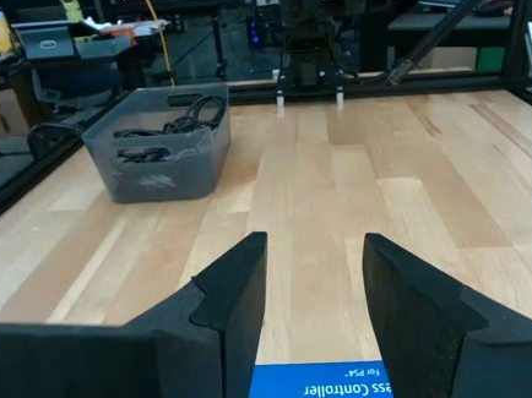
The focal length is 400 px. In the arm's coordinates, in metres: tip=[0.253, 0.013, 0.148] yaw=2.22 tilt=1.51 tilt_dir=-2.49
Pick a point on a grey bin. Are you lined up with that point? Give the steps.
Grey bin: at (182, 178)
Going straight down, the gripper lands: below the picture
Error right in the picture ≈ -0.131 m
Error up in the picture ≈ 0.323 m
Picture right, in the arm's axes = (cos(yaw), sin(yaw)) = (cos(2.22), sin(2.22)) = (-0.605, 0.797)
Picture up, in the arm's axes = (-sin(yaw), cos(yaw)) = (-0.797, -0.605)
Move = error right × picture right + error up × picture up = -0.131 × (-0.605, 0.797) + 0.323 × (-0.797, -0.605) = (-0.178, -0.300) m
Target = tip + move = (0.253, 0.013) + (-0.178, -0.300) = (0.075, -0.287) m
Distance to move = √((-0.178)² + (-0.300)²) = 0.349 m
Lined up (within 0.02 m)? 0.349 ≥ 0.02, so no
